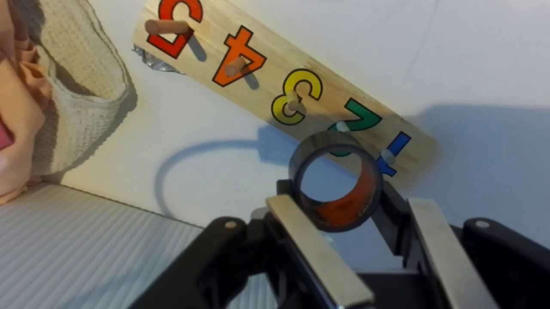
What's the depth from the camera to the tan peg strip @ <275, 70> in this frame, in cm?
Close to 20.7 cm.
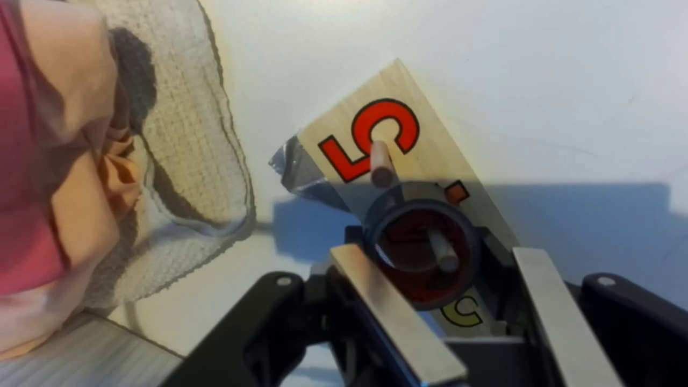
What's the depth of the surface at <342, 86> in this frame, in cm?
Close to 17.2 cm.
